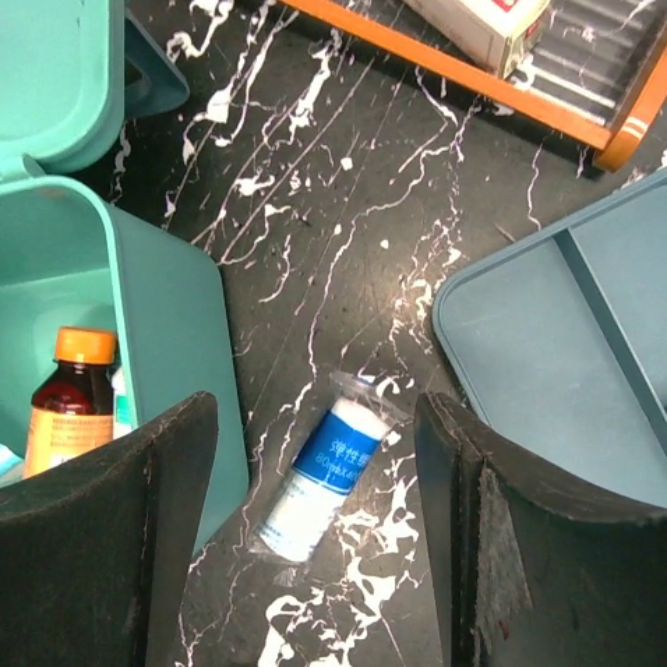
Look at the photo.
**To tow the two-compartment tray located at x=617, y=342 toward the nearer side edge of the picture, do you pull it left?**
no

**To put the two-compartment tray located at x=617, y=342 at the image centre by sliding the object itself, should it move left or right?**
left

